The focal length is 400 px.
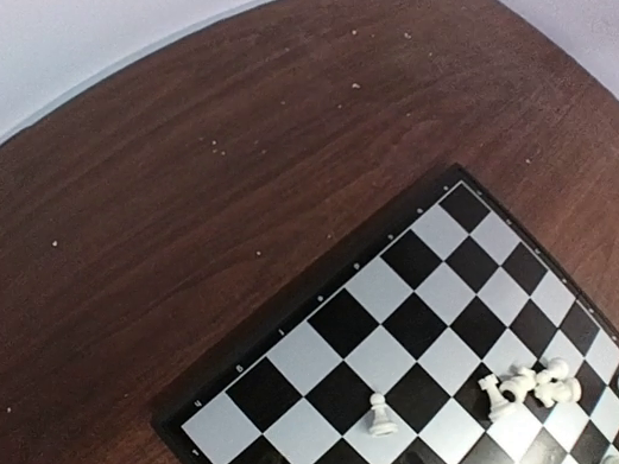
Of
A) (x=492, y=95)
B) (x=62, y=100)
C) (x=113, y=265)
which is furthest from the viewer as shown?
(x=492, y=95)

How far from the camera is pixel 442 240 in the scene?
0.861 ft

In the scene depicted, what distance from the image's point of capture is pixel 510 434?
0.673 ft

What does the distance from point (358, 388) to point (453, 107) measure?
0.268 meters

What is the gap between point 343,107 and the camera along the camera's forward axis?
33.2cm

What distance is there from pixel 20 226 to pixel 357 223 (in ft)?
0.856

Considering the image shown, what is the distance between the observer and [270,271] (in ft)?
0.856

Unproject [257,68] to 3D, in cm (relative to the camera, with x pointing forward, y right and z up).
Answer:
(34.7, -4.9, 15.1)

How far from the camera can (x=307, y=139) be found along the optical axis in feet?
1.025

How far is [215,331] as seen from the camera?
24.0cm

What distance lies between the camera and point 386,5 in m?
0.419

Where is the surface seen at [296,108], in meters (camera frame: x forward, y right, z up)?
(0.326, -0.012, 0.104)

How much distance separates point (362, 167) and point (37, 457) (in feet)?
1.025

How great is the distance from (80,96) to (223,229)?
207mm

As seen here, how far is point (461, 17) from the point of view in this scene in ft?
1.407

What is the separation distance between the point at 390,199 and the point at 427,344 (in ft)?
0.371

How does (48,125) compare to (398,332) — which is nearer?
(398,332)

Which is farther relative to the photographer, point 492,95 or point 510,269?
point 492,95

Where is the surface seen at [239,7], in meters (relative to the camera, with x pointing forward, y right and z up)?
(0.396, -0.081, 0.250)

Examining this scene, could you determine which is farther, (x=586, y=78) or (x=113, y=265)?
(x=586, y=78)

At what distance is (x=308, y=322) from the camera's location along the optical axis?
0.756ft

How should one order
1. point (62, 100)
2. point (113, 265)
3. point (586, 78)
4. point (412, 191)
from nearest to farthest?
point (113, 265)
point (412, 191)
point (62, 100)
point (586, 78)

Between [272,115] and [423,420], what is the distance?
253 mm
